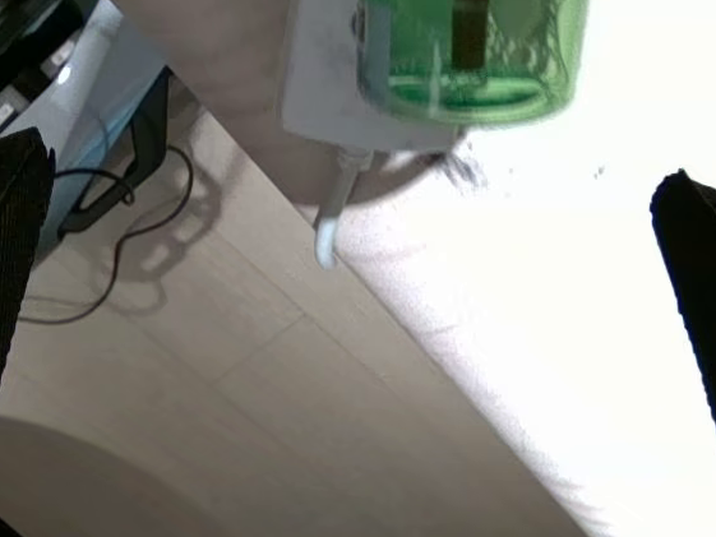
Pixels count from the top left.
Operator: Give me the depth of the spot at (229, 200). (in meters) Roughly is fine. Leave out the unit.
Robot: 1.09
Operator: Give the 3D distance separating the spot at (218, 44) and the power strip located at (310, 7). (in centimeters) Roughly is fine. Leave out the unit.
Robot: 3
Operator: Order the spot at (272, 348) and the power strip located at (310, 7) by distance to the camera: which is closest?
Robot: power strip located at (310, 7)
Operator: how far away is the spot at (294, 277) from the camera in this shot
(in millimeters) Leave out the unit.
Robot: 1143
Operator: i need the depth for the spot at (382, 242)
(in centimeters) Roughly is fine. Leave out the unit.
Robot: 26
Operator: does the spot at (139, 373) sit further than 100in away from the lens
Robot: No.
